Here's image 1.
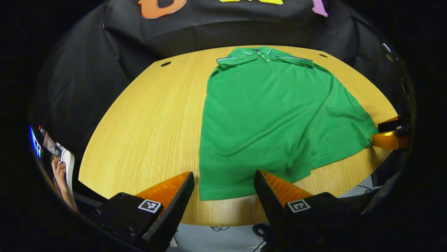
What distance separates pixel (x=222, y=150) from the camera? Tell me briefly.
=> Depth: 0.168 metres.
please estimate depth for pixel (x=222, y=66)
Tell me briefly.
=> Around 0.312 metres.
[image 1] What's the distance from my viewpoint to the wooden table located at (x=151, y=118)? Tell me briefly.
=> It's about 0.239 metres away.
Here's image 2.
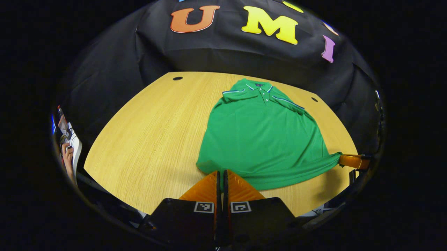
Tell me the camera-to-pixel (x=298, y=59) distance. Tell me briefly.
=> Looks like 0.425 metres.
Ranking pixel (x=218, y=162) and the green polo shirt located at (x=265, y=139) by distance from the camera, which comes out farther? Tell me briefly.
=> Looks like the green polo shirt located at (x=265, y=139).
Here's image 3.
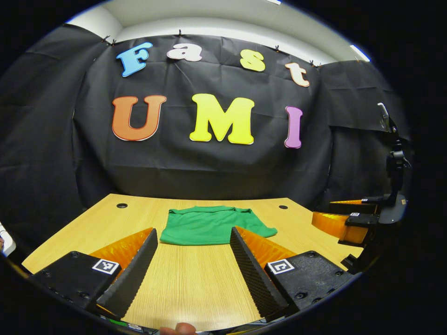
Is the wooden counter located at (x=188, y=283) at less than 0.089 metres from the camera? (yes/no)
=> no
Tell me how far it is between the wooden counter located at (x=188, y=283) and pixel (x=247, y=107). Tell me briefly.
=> I get 0.885 metres.
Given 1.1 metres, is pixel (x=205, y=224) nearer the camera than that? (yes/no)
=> yes
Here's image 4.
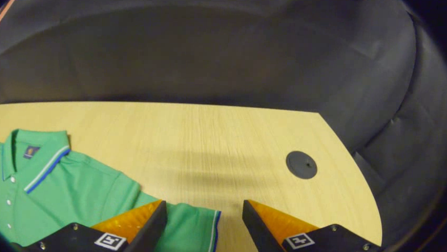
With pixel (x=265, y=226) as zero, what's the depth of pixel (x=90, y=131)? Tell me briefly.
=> About 0.094 metres further away.
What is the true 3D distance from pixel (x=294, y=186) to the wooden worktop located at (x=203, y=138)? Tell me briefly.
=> Around 0.139 metres.
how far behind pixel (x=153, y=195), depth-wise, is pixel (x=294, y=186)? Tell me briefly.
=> Roughly 0.038 metres.
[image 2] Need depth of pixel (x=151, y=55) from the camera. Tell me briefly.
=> That's 0.472 metres.
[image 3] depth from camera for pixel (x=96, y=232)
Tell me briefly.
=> Approximately 0.294 metres.
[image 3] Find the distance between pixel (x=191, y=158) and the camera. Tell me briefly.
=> Looks like 0.727 metres.
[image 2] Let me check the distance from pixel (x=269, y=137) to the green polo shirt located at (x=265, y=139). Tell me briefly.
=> Looks like 0.012 metres.
